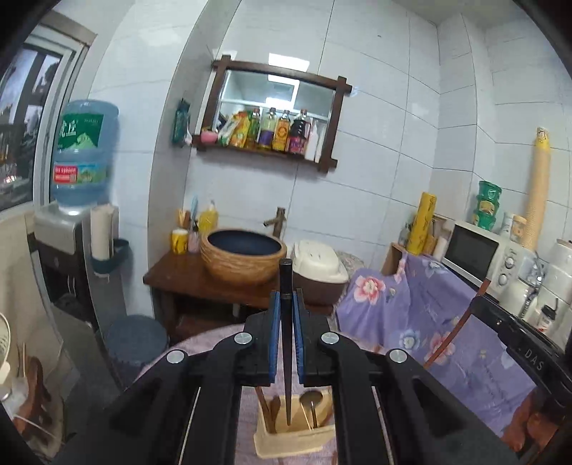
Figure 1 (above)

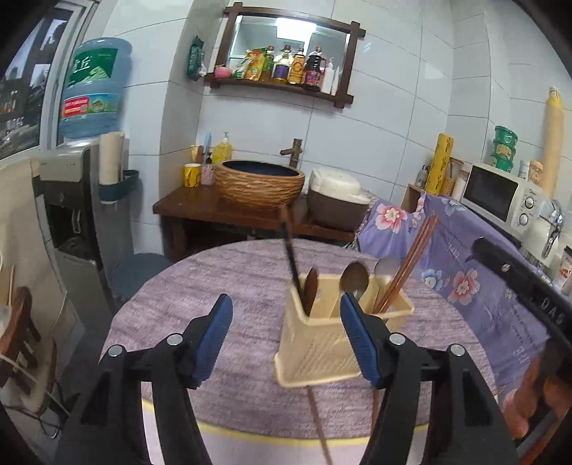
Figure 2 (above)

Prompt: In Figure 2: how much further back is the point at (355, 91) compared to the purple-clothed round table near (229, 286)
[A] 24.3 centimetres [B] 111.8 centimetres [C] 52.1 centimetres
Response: [C]

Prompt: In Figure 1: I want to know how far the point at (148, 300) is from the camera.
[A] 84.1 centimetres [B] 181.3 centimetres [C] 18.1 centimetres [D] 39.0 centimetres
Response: [A]

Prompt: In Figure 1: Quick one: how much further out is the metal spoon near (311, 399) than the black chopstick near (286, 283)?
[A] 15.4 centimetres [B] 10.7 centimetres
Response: [A]

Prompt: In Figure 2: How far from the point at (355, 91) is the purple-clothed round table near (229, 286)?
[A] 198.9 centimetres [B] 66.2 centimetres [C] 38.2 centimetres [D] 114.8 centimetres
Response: [D]

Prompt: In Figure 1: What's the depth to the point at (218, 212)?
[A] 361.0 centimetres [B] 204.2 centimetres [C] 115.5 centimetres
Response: [C]

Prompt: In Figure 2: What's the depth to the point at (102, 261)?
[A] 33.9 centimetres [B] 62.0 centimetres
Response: [B]

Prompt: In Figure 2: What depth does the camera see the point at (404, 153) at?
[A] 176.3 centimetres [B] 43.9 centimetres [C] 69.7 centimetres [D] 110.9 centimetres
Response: [D]

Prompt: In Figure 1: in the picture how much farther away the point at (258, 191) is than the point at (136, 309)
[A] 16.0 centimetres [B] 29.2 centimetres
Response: [B]

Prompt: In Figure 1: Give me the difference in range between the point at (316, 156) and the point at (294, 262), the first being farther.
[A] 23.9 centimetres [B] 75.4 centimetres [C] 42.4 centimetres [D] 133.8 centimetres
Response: [A]

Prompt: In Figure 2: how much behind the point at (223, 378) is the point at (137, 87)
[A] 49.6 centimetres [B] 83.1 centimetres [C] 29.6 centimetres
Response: [C]

